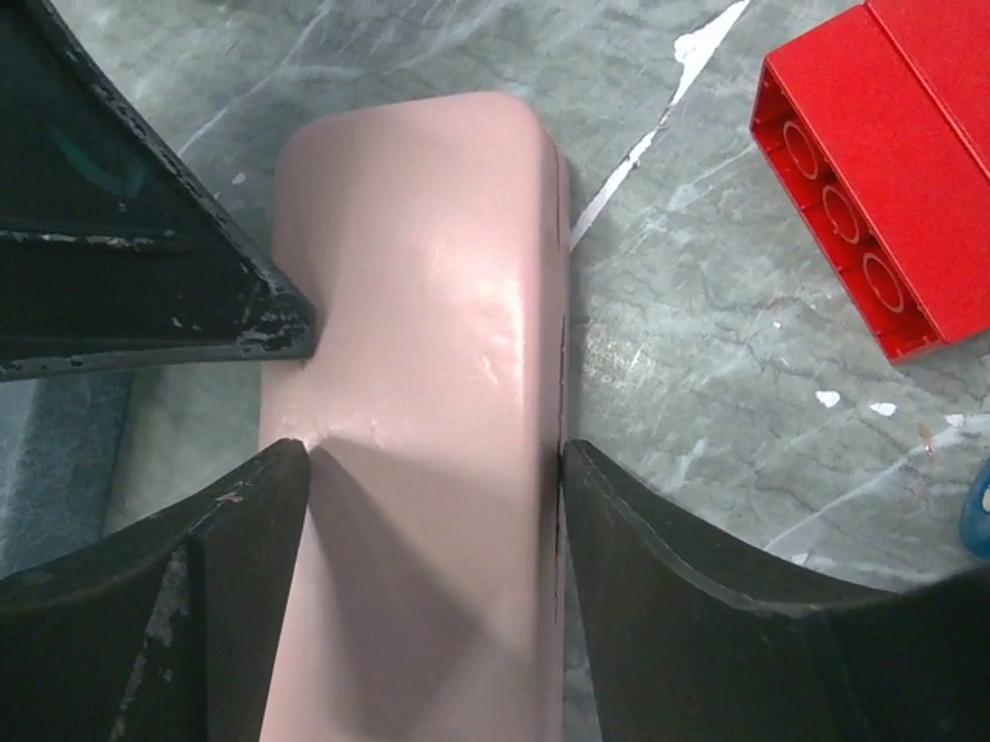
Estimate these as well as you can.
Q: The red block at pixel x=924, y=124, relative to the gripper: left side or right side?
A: right
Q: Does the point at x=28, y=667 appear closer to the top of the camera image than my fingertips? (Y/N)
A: N
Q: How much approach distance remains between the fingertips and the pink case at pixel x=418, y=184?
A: 4.7 cm
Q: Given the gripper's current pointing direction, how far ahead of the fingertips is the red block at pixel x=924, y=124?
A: 2.8 cm
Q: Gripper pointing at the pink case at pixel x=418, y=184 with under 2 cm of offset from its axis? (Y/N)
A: N
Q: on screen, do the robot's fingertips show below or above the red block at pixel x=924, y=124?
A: below
